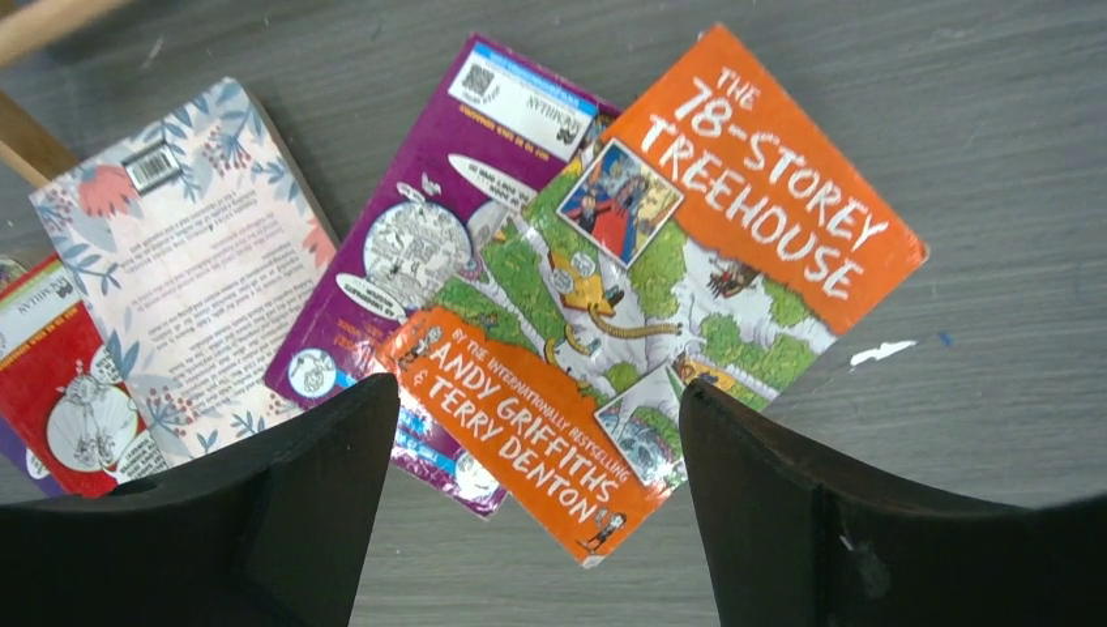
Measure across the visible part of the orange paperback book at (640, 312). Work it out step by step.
True size ≈ 19.4 cm
Opposite edges: (481, 464), (824, 138)
Size in the image = √((824 - 481)² + (464 - 138)²) = 473 px
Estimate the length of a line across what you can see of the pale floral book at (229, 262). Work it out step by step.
True size ≈ 12.9 cm
Opposite edges: (98, 331), (323, 214)
Size in the image = √((323 - 98)² + (331 - 214)²) = 254 px
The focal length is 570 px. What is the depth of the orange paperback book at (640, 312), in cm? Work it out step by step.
Distance from the camera = focal length · true size / size in the image = 570 · 19.4 / 473 = 23.4 cm
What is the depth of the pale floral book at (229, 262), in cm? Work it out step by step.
Distance from the camera = focal length · true size / size in the image = 570 · 12.9 / 254 = 28.9 cm
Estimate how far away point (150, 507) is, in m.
0.061
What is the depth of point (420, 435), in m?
0.263
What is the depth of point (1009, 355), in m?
0.250
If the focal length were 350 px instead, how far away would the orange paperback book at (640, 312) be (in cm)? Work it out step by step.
Distance from the camera = focal length · true size / size in the image = 350 · 19.4 / 473 = 14.4 cm
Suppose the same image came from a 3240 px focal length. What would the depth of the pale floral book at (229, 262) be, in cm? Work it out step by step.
Distance from the camera = focal length · true size / size in the image = 3240 · 12.9 / 254 = 164.6 cm
